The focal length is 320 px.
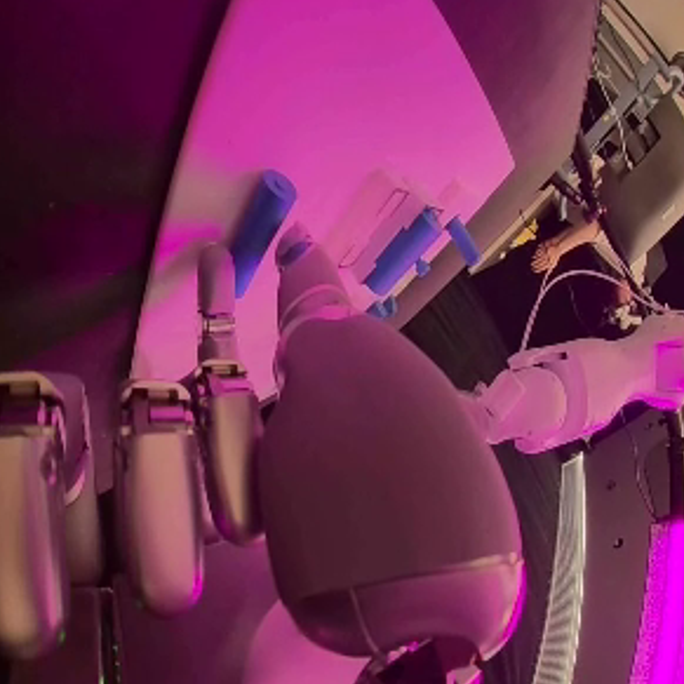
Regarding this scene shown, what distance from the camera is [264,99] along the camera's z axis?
0.085 metres

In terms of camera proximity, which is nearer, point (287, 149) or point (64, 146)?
point (64, 146)

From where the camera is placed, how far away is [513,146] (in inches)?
11.27

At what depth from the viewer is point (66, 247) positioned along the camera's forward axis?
7.4cm

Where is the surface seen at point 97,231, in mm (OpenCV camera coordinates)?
(-77, -30, 79)

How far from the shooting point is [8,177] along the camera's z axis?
0.045 metres

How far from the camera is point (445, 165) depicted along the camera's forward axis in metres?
0.211

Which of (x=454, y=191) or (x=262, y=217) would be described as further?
(x=454, y=191)

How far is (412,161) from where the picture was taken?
0.175m

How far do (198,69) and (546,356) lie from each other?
0.469 m

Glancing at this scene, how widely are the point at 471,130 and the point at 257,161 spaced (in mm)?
161

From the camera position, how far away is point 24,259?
63 millimetres

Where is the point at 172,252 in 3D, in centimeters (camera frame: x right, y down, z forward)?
(-6.4, -2.8, 10.8)

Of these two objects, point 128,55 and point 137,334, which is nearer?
point 128,55

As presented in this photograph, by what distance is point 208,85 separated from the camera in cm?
7.0

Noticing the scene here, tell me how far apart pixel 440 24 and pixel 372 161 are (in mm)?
62
